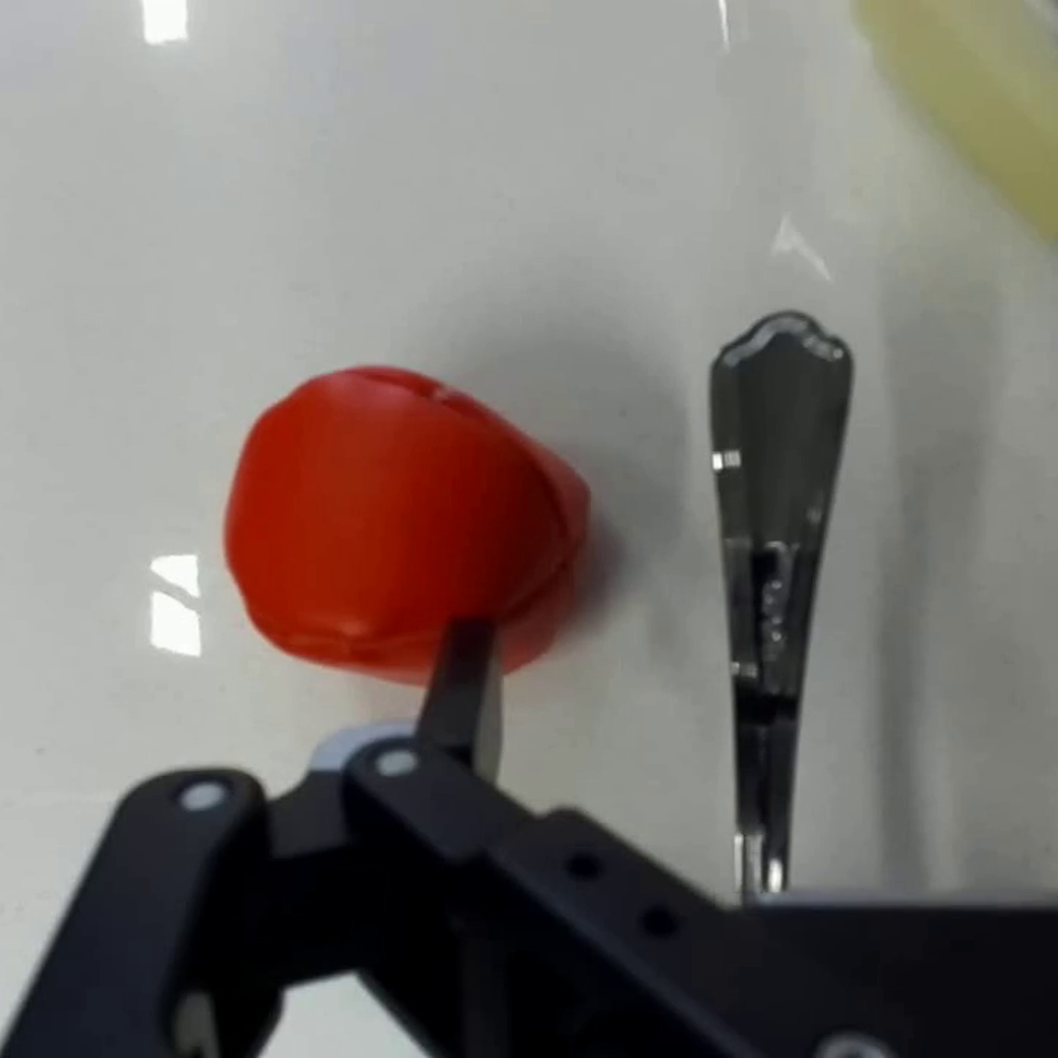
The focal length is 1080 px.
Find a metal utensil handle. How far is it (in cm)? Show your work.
Position in the image: (781, 440)
Edges: (735, 793), (788, 311)
Size in pixels = sqrt((788 - 735)^2 + (793 - 311)^2) = 485 px
Actual size ≈ 7.2 cm
Distance = focal length * actual size / size in pixels = 1080 * 7.2 / 485 = 16.0 cm
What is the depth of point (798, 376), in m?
0.159
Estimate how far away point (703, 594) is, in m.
0.203
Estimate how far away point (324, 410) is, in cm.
17.2
